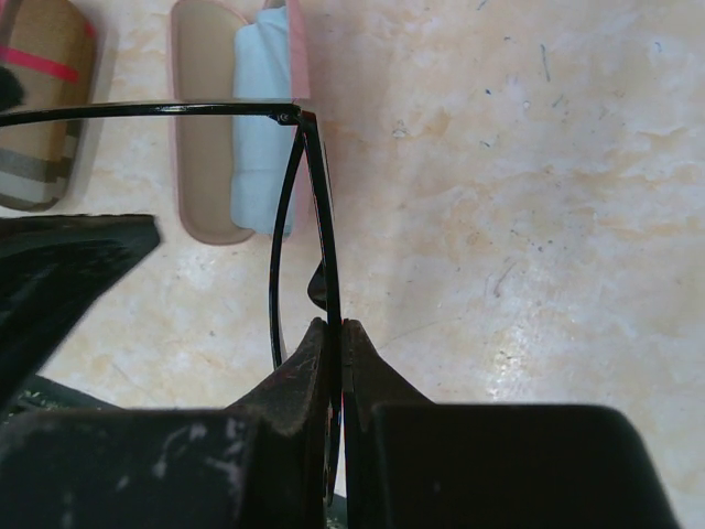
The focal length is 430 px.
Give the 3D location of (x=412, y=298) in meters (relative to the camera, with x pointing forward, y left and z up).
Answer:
(0.301, -0.042, -0.021)

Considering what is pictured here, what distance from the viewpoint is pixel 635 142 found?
26.9 cm

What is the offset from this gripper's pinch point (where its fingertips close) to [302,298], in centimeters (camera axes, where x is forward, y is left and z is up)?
(16.6, 3.3, -0.2)

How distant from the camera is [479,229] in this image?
29.0 cm

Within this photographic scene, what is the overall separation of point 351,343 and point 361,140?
212mm

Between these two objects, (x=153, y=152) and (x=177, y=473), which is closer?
(x=177, y=473)

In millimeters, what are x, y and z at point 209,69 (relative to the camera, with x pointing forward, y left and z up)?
(289, 96, 133)

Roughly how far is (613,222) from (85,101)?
0.390 metres

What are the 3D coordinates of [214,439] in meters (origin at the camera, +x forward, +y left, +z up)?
(0.032, 0.010, -0.013)

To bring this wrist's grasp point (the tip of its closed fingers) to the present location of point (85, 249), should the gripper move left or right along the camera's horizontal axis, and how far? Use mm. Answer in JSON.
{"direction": "left", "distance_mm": 70}

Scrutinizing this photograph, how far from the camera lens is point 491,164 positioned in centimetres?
28.6

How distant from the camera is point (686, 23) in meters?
0.260

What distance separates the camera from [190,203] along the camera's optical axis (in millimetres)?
278

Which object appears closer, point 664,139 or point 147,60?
point 664,139

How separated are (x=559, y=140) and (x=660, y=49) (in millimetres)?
78

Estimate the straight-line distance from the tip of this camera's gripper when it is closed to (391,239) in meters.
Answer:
0.160

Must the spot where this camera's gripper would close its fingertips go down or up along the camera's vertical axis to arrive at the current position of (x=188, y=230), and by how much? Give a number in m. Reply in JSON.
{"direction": "up", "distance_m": 0.044}

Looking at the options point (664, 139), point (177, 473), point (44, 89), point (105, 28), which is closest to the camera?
point (177, 473)

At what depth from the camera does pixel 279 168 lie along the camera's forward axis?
294mm

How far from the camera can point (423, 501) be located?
1.17 inches

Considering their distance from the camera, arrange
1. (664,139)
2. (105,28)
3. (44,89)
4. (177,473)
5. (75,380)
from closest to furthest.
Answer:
(177,473), (664,139), (44,89), (105,28), (75,380)

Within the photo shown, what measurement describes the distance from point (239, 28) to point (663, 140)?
11.48 inches

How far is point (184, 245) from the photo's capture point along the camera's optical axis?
1.078 ft

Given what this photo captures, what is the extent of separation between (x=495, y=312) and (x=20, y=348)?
256 mm

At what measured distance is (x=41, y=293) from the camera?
11.4 centimetres

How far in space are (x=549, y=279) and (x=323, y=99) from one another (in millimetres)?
197

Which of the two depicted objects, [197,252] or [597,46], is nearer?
[597,46]
